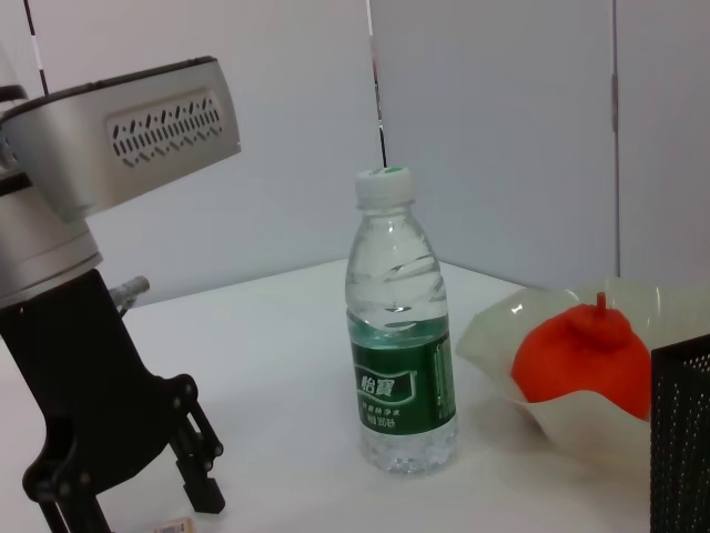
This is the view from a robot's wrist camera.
Which is farther away in this picture, the spot at (288, 182) or the bottle at (402, 333)? Reply in plain English.
=> The spot at (288, 182), by depth.
Compute the depth of the spot at (283, 321) in camera coordinates. Round it. Reply in plain English.
=> Maybe 70 centimeters.
How far is the bottle at (402, 333) from the spot at (301, 195)? Round it. Reply in plain English.
=> Around 55 centimeters, point to point.
What is the depth value of the spot at (301, 195)? Round it. Reply in plain English.
=> The camera is 90 centimeters from the spot at (301, 195).
